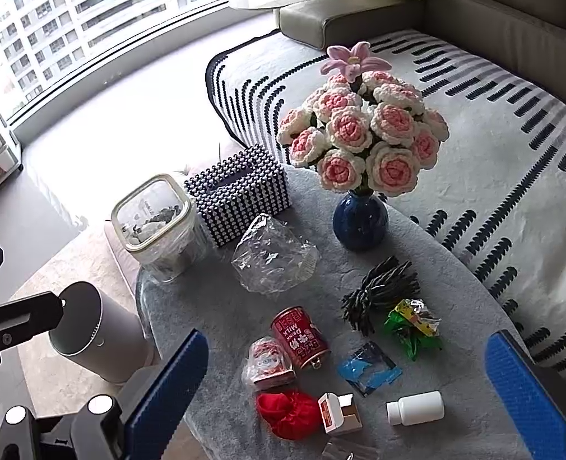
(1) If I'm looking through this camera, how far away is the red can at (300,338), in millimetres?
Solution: Around 505 millimetres
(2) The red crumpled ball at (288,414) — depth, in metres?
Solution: Around 0.437 metres
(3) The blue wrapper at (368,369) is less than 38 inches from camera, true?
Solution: Yep
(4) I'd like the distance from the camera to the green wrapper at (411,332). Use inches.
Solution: Around 19.7 inches
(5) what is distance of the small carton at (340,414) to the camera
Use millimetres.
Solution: Around 369 millimetres
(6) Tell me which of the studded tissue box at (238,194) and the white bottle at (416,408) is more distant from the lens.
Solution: The studded tissue box
